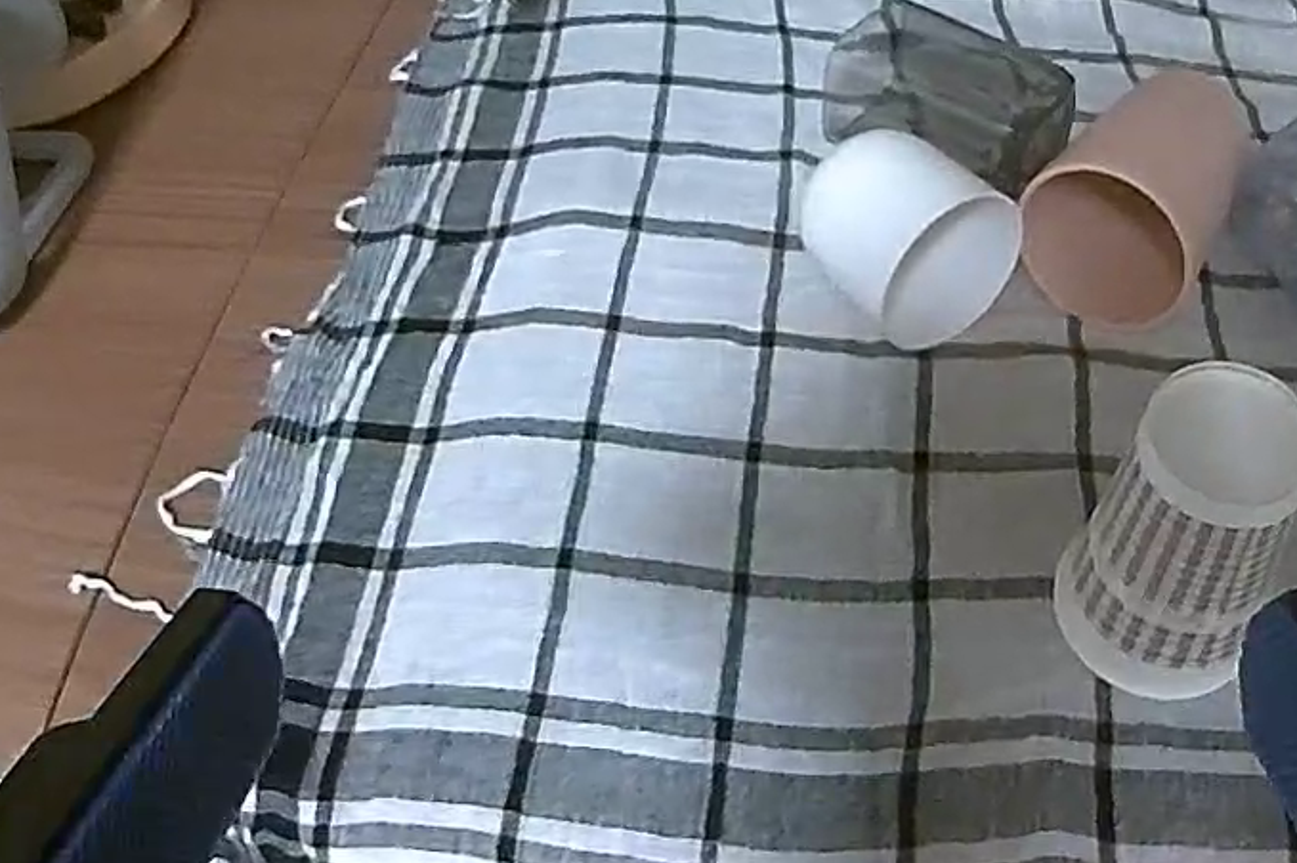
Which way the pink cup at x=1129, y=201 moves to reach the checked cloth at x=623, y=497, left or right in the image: left.
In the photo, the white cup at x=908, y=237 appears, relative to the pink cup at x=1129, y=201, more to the left.
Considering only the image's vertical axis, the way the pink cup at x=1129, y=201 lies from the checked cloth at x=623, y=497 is up.
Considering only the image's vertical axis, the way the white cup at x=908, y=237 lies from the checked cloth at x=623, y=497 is up.
